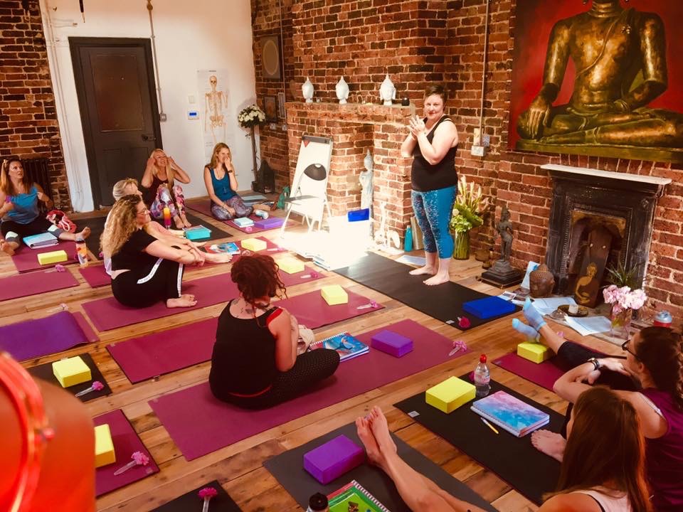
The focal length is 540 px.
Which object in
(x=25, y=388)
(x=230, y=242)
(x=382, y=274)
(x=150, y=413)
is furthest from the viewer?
(x=230, y=242)

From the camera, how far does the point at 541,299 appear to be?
425 centimetres

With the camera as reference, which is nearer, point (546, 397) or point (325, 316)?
point (546, 397)

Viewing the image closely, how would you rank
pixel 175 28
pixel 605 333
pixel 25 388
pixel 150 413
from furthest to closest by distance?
pixel 175 28 > pixel 605 333 > pixel 150 413 > pixel 25 388

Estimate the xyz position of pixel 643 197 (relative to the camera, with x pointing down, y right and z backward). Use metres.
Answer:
(-0.40, 2.07, -3.74)

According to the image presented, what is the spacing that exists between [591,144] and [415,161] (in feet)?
4.34

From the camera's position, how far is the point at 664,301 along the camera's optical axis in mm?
3826

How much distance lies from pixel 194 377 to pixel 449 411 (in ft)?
4.92

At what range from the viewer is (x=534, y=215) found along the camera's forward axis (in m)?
4.62

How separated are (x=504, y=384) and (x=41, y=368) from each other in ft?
9.09

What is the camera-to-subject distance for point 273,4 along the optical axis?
24.6 ft

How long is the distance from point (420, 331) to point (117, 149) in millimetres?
5386

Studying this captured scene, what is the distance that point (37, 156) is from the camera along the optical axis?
267 inches

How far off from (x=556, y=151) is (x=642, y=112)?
709 millimetres

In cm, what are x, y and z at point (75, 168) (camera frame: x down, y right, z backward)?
(-115, -347, -709)

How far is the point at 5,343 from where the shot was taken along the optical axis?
11.9ft

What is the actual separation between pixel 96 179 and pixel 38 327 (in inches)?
151

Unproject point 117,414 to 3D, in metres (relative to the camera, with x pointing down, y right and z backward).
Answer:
(0.84, -1.19, -2.88)

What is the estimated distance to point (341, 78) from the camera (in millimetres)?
5781

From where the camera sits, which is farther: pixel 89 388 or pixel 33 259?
pixel 33 259

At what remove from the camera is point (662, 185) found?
3.64 meters

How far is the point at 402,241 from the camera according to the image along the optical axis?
561 centimetres

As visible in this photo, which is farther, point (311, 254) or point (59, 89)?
point (59, 89)
